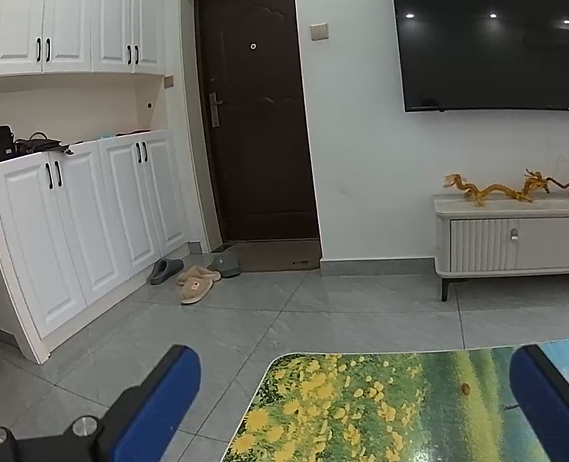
[INFO] measured distance the spot at (120, 349) to the small orange-brown scrap located at (464, 387): 1.56 m
[INFO] sensor-to-small orange-brown scrap located at (464, 387) distance: 0.40 m
[INFO] nearer the camera, the spot at (432, 131) or the spot at (281, 218): the spot at (432, 131)
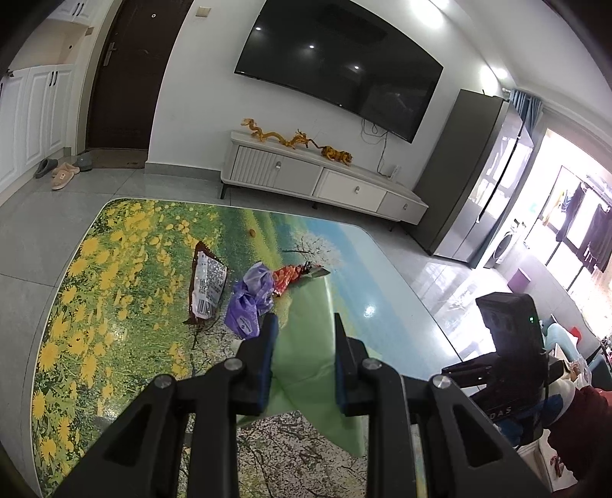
[INFO] measured distance the green bag located at (310, 368) to the table located at (115, 307): 0.24 m
[INFO] sensor-to-green bag located at (310, 368) distance: 0.09 m
[INFO] nearer the camera, the spot at (498, 314) or the table located at (115, 307): the spot at (498, 314)
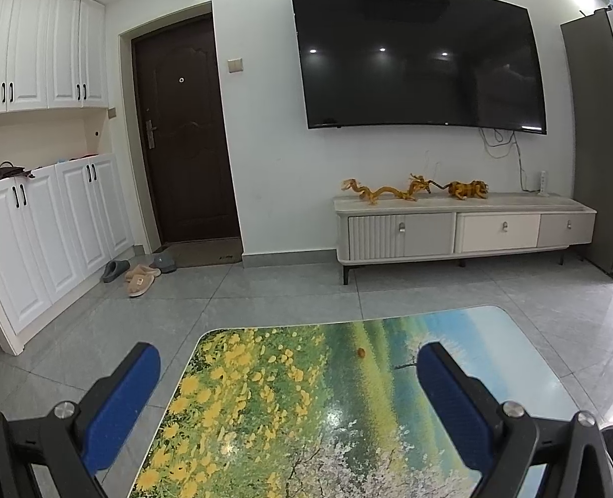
[INFO] measured distance the spot at (498, 92) to the counter located at (293, 417): 1.99 m
[INFO] sensor-to-counter located at (293, 417) distance: 0.36 m
[INFO] nearer the camera, the spot at (126, 376) or the spot at (268, 118): the spot at (126, 376)
